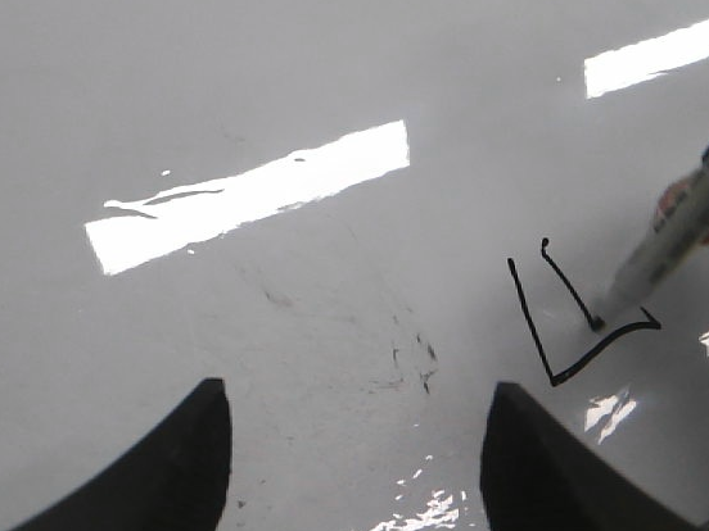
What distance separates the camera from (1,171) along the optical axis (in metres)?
0.236

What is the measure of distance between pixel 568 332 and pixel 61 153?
21.8 centimetres

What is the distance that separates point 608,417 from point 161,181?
0.672 ft

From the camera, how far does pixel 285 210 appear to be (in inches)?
10.22

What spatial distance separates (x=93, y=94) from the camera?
25.6 centimetres

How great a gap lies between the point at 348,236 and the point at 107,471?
0.620 feet

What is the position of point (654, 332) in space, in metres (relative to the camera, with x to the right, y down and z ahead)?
(0.134, 0.030, 0.284)

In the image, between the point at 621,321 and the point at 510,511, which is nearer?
the point at 510,511

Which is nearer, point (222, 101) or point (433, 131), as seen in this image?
point (222, 101)

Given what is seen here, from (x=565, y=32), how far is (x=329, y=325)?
0.712ft

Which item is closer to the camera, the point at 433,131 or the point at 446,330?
the point at 446,330

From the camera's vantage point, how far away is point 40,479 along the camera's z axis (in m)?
0.206

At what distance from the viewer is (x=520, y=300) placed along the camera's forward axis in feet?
0.894

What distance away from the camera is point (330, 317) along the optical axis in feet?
0.815

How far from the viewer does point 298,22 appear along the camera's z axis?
0.295 m

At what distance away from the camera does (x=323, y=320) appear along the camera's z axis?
0.811 ft

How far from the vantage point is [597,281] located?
28.7 cm

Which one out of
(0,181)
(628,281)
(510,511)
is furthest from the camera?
(628,281)

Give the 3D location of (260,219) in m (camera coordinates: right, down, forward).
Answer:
(-0.038, -0.018, 0.255)

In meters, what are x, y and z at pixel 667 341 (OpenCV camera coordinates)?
(0.139, 0.034, 0.284)

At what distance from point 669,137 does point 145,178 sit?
263 millimetres

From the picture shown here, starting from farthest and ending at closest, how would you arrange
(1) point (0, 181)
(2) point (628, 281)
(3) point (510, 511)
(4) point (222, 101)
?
(2) point (628, 281)
(4) point (222, 101)
(1) point (0, 181)
(3) point (510, 511)

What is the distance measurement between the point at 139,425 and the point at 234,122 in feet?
0.417
